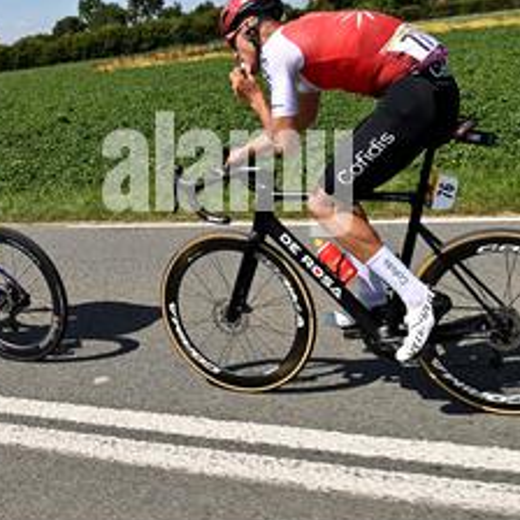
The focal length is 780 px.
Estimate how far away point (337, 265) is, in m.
3.85
